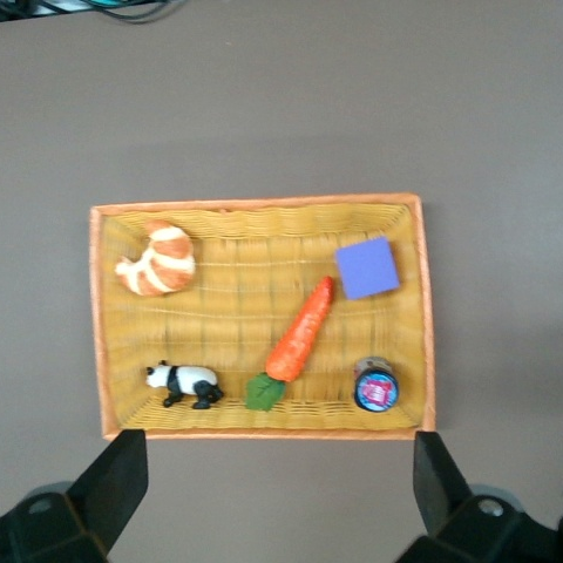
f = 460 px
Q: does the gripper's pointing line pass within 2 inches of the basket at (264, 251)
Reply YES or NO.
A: NO
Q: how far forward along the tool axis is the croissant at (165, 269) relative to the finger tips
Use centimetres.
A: around 39.2 centimetres
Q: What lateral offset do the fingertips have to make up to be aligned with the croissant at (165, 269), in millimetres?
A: left: 163 millimetres
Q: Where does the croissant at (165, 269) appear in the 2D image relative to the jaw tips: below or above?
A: above
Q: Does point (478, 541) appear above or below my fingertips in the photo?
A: below
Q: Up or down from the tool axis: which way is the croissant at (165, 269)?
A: up
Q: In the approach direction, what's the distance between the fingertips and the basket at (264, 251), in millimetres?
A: around 436 millimetres
